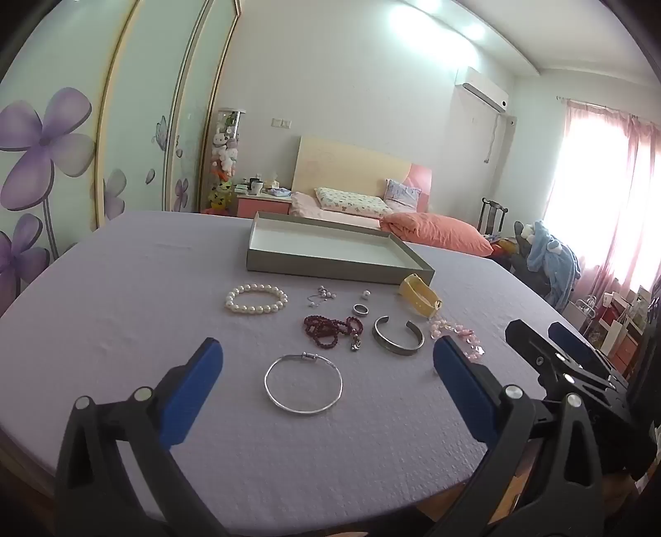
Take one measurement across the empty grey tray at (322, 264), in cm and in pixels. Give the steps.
True size: about 34.7 cm
Opposite edges: (248, 240), (420, 256)
Size in the image = sqrt((420 - 248)^2 + (256 - 240)^2) = 173 px
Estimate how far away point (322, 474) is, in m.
0.138
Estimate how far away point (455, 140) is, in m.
2.494
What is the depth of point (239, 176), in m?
2.197
